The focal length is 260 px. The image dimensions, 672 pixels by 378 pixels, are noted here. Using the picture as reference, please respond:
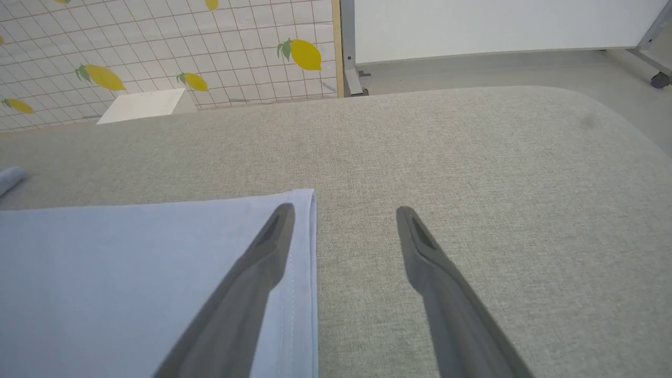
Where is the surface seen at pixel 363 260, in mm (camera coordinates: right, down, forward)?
(18, 47, 171)

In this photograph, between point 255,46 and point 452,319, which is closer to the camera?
point 452,319

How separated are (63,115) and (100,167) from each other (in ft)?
2.635

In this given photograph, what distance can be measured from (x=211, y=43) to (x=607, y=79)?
119.0 cm

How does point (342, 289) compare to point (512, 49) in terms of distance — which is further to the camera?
point (512, 49)

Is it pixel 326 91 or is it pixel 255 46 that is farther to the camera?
pixel 326 91

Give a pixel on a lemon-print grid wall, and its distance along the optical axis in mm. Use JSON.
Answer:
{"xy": [157, 46], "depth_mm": 607}

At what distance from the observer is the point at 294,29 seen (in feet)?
1.942

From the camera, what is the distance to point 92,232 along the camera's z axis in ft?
0.620

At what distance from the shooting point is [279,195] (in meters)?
0.204

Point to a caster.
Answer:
(655,79)

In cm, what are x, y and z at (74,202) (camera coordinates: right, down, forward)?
(-21.8, 1.1, 20.7)

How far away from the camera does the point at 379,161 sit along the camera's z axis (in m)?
0.225

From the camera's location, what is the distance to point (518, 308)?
5.90 inches

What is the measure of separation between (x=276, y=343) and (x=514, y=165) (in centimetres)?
22.8

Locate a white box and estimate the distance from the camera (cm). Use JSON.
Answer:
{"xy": [142, 104], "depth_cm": 66.7}

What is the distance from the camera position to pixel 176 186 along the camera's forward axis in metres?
0.212

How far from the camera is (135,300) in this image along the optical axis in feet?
0.529

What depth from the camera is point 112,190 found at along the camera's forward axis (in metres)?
0.212

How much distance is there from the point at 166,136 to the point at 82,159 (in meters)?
0.081
